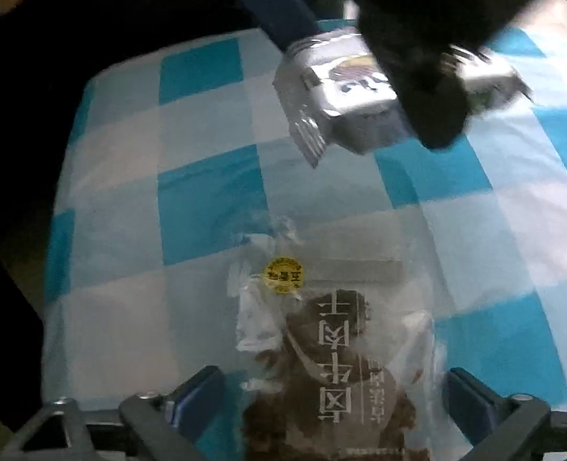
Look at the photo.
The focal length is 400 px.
whats closer to the camera the spot at pixel (360, 336) or the spot at pixel (79, 213)
Answer:
The spot at pixel (360, 336).
Which is more close to camera, the spot at pixel (258, 309) or the spot at pixel (556, 182)?
Answer:
The spot at pixel (258, 309).
Distance of the spot at pixel (422, 166) from the lens?
Answer:
Approximately 7.6 inches.
Tell me which of the spot at pixel (492, 169) and the spot at pixel (512, 306) is more distant from the lens.
Answer:
The spot at pixel (492, 169).
Estimate the real-world distance between the spot at pixel (422, 166) and the spot at pixel (556, 182).
Answer:
Approximately 3.1 inches.
